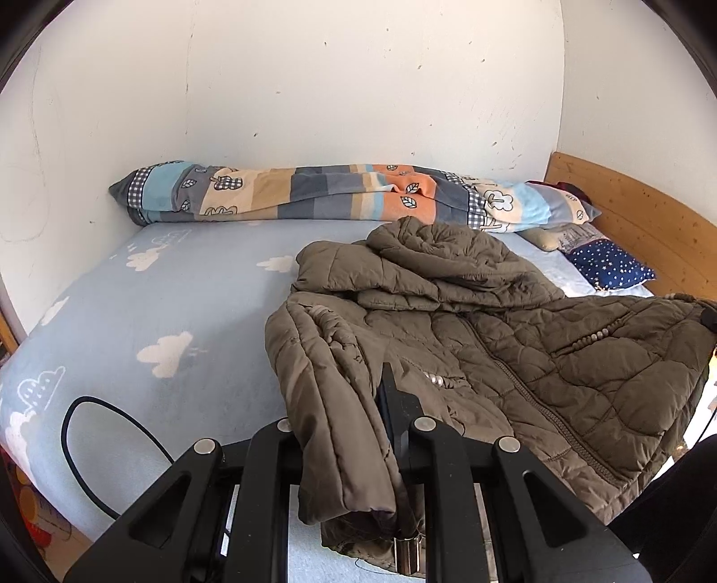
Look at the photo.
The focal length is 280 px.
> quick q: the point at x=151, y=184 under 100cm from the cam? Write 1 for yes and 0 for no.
1
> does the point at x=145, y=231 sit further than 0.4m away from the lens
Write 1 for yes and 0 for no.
1
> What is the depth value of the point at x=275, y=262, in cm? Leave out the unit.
57
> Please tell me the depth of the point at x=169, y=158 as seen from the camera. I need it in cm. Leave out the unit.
86
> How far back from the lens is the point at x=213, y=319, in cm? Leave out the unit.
39
